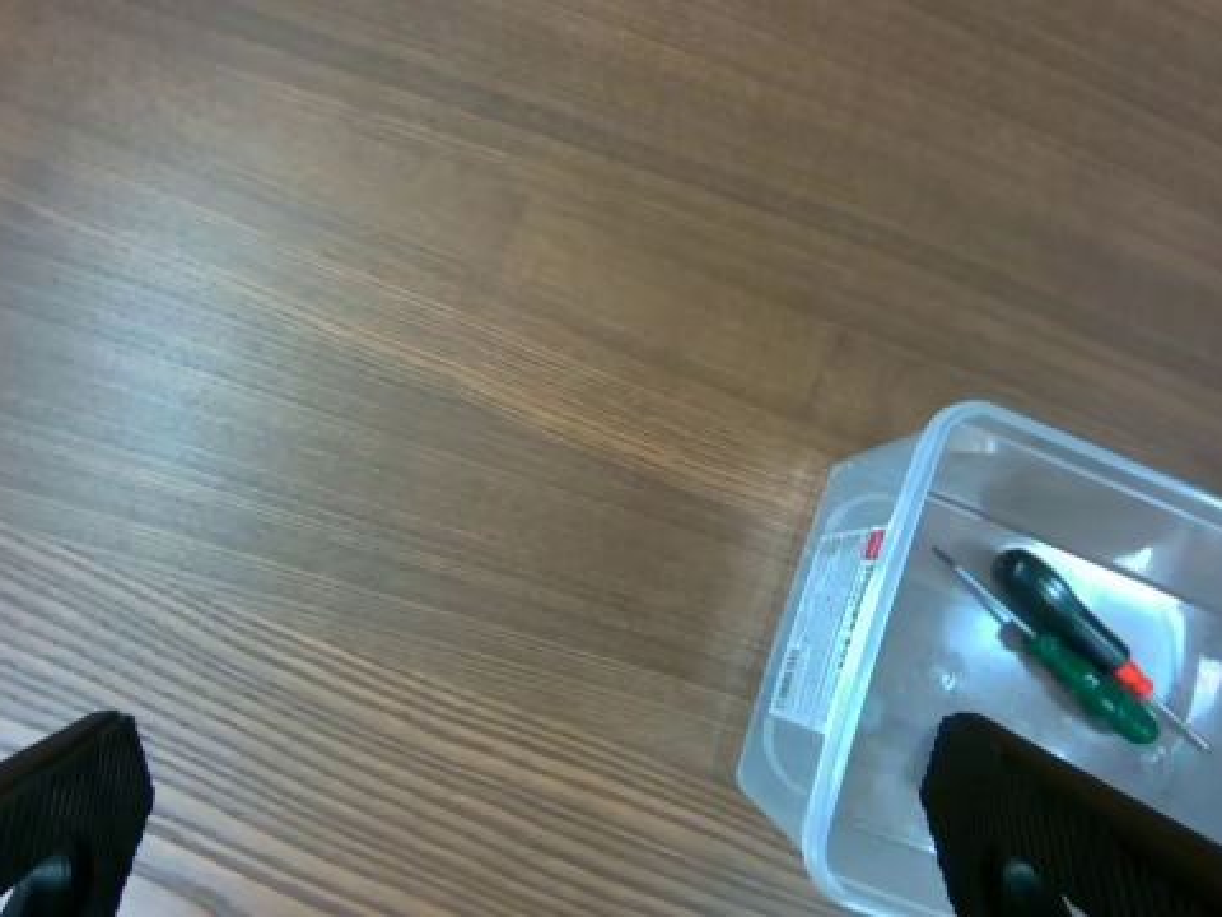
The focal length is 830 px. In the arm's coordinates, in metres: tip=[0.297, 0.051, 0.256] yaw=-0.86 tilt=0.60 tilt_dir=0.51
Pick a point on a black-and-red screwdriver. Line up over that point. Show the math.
Black-and-red screwdriver: at (1055, 612)
Where the gripper would land: (457, 619)
Error right in the image ≈ 0.276 m
Error up in the image ≈ 0.003 m
Image right, in the arm's axes = (cos(yaw), sin(yaw)) = (cos(-0.86), sin(-0.86)) = (0.652, -0.758)
Image up, in the arm's axes = (-sin(yaw), cos(yaw)) = (0.758, 0.652)
Move = error right * image right + error up * image up = 0.276 * (0.652, -0.758) + 0.003 * (0.758, 0.652) = (0.182, -0.207) m
Goal = tip + move = (0.297, 0.051) + (0.182, -0.207) = (0.479, -0.156) m
Length of the move = sqrt(0.182^2 + (-0.207)^2) = 0.276 m
Lined up to begin with (within 0.02 m)? 0.276 >= 0.02, so no
